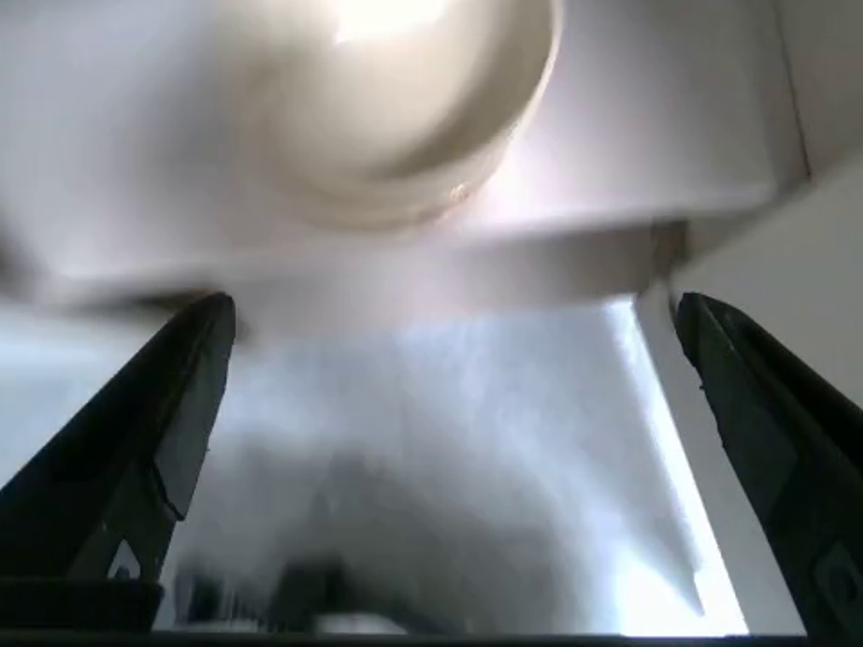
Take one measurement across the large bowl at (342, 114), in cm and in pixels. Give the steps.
Real size ≈ 15.1 cm
Edges: (236, 114), (529, 114)
Size in the image = 529 − 236 = 293 px
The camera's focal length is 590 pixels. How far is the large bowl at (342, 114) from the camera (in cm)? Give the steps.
Distance = focal length × real size ÷ size in the image = 590 × 15.1 ÷ 293 = 30.4 cm
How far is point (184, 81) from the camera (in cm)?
30.5
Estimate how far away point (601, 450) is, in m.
0.666
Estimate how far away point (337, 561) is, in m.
0.688
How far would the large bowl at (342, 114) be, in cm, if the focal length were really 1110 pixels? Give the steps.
Distance = focal length × real size ÷ size in the image = 1110 × 15.1 ÷ 293 = 57.2 cm
